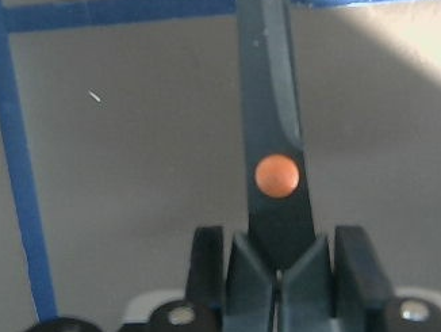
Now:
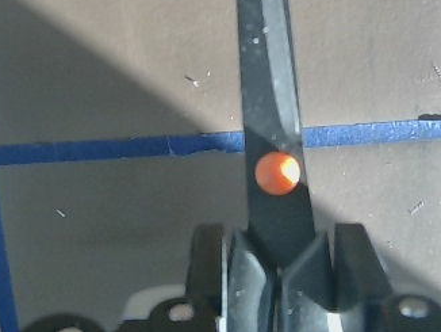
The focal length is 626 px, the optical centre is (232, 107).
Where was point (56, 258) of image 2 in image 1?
[90, 155]
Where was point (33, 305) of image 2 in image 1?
[63, 219]
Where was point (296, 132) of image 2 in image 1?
moved
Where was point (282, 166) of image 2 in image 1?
moved
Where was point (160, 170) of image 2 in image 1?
[224, 34]
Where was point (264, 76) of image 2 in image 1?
moved
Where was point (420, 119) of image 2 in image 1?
out of view
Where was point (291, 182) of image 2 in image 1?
moved
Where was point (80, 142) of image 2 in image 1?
out of view
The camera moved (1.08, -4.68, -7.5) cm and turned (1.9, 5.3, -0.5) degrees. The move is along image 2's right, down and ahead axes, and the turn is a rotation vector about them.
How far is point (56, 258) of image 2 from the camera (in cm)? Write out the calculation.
Match in image 1: (90, 155)
Lens distortion: small
Without the rotation = (90, 155) rotated by (-1.9, -5.3, 0.5) degrees = (27, 176)
Shift in y = 176 − 258 = -82 px
Pixels from centre = 176 − 107 = 69 px
Depth = (focal length × move down − pixels from centre × move ahead) ÷ shift = (626 × (-4.68) − 69 × (-7.5)) ÷ (-82) = (-2929.68 − (-517.5)) ÷ (-82) = -2412.18 ÷ (-82) = 29.4 cm
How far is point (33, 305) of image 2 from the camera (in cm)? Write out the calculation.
Match in image 1: (63, 219)
Lens distortion: small
Without the rotation = (63, 219) rotated by (-1.9, -5.3, 0.5) degrees = (-3, 243)
Shift in y = 243 − 305 = -62 px
Pixels from centre = 243 − 107 = 136 px
Depth = (focal length × move down − pixels from centre × move ahead) ÷ shift = (626 × (-4.68) − 136 × (-7.5)) ÷ (-62) = (-2929.68 − (-1020)) ÷ (-62) = -1909.68 ÷ (-62) = 30.8 cm
